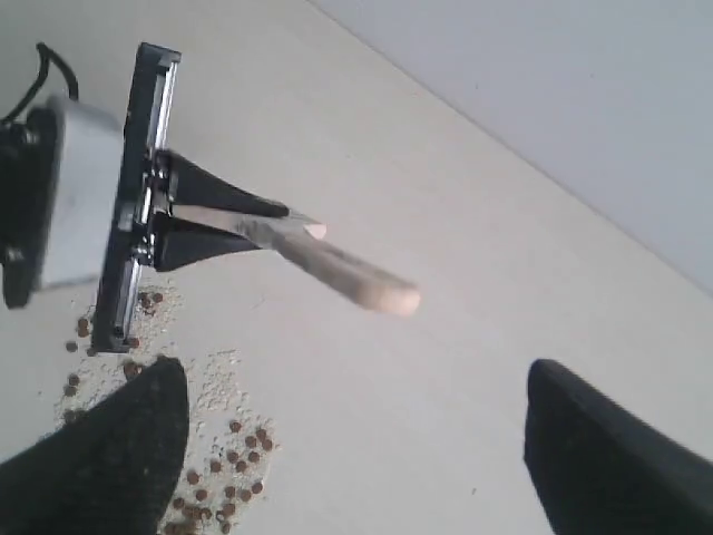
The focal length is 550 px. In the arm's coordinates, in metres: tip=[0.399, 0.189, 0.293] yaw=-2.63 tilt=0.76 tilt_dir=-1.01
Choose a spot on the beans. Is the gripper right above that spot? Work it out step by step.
Beans: at (215, 468)
Going straight down, the gripper lands at: (362, 460)
Error right in the image ≈ -0.108 m
Error up in the image ≈ -0.007 m
Image right, in the arm's axes = (cos(yaw), sin(yaw)) = (cos(-2.63), sin(-2.63)) = (-0.872, -0.490)
Image up, in the arm's axes = (-sin(yaw), cos(yaw)) = (0.490, -0.872)
Move = error right × image right + error up × image up = -0.108 × (-0.872, -0.490) + (-0.007) × (0.490, -0.872) = (0.091, 0.059) m
New position = tip + move = (0.399, 0.189) + (0.091, 0.059) = (0.490, 0.248) m
Length of the move = √(0.091² + 0.059²) = 0.108 m
Lined up (within 0.02 m)? 0.108 ≥ 0.02, so no
